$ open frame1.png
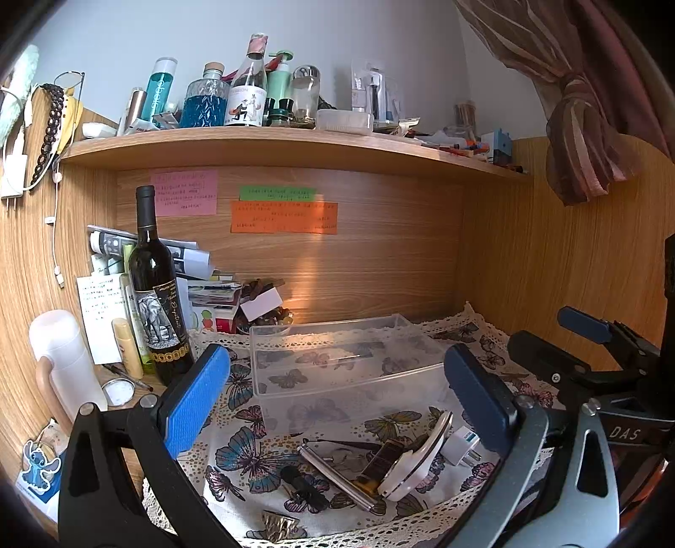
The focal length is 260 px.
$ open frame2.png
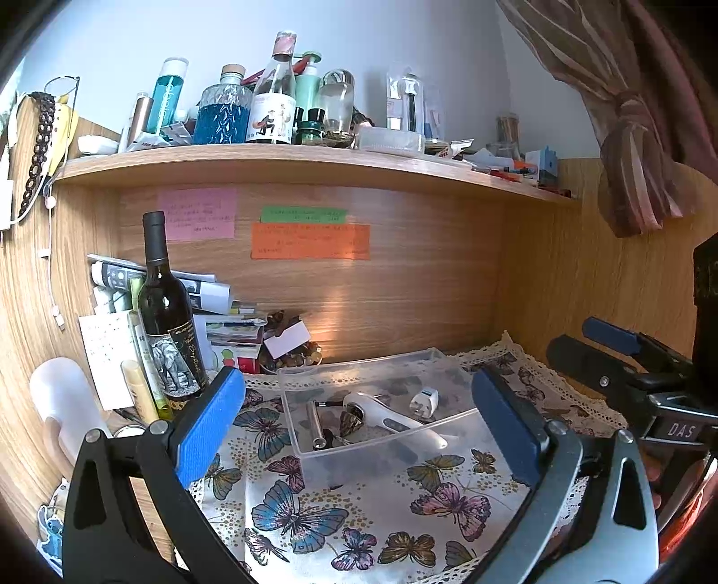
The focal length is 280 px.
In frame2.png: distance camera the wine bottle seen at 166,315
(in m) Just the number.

0.246

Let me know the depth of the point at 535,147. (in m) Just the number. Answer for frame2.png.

0.455

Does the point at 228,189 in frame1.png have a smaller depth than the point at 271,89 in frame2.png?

No.

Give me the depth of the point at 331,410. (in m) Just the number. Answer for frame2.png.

0.375

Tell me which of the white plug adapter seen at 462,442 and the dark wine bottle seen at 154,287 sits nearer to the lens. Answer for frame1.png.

white plug adapter

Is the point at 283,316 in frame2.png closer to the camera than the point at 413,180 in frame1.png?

Yes.

